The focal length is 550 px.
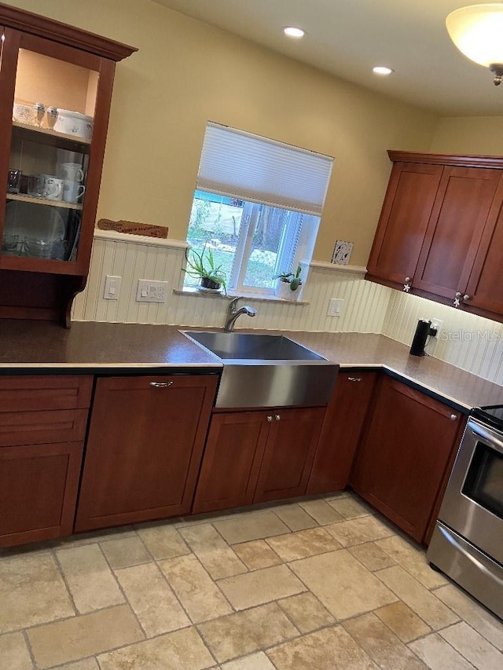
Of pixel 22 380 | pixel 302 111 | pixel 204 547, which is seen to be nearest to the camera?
pixel 22 380

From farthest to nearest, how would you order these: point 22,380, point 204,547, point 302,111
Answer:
point 302,111, point 204,547, point 22,380

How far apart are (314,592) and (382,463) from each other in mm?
914

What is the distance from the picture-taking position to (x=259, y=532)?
9.29ft

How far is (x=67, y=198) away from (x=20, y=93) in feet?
1.39

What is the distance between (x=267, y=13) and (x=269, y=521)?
2.48 metres

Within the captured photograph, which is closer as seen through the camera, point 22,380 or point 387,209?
point 22,380

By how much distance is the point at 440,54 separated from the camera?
8.11 feet

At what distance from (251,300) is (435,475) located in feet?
4.66

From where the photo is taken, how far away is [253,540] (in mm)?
2758

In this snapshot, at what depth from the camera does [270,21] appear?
249cm

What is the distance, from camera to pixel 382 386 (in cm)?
312

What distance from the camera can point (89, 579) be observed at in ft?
7.46

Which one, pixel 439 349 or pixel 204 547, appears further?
pixel 439 349

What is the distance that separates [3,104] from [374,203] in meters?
2.32

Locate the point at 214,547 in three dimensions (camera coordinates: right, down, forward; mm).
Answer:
(-180, 1026, 2631)

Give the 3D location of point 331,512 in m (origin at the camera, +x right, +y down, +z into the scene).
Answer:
(0.46, 1.02, 3.14)

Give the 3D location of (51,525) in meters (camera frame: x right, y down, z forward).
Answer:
(-0.86, 0.82, 2.34)

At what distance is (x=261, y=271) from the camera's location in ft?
11.3

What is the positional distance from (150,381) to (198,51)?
1.65m

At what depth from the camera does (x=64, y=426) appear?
223 cm

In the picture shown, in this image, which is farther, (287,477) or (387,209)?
(387,209)

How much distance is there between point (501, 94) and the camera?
9.32 feet
